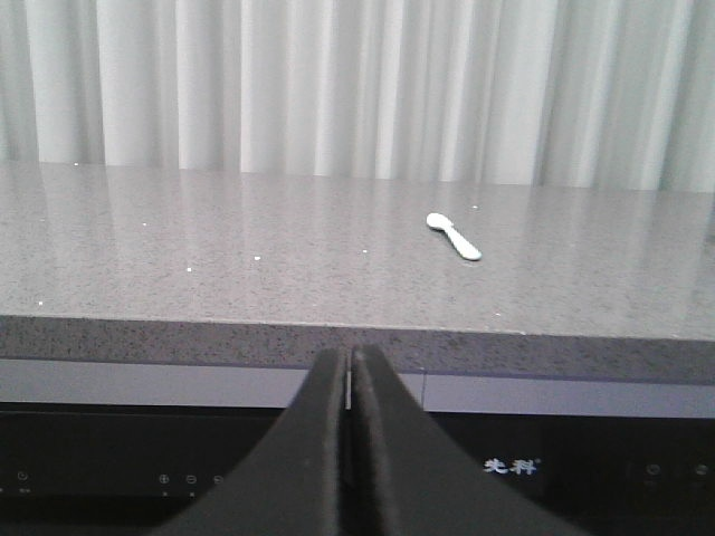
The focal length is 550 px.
Give an estimate of the distance between point <272, 303> and point <556, 507>.
[a] 65.1 cm [b] 133.8 cm [c] 31.7 cm [d] 15.4 cm
c
Distance between point <264, 39> and point <448, 171> please
[a] 41.9 cm [b] 68.4 cm [c] 25.6 cm [d] 111.8 cm
a
How much distance lies between point <209, 48> and point <566, 504>, point to point?
[a] 60.4 cm [b] 89.3 cm [c] 132.0 cm [d] 40.8 cm
b
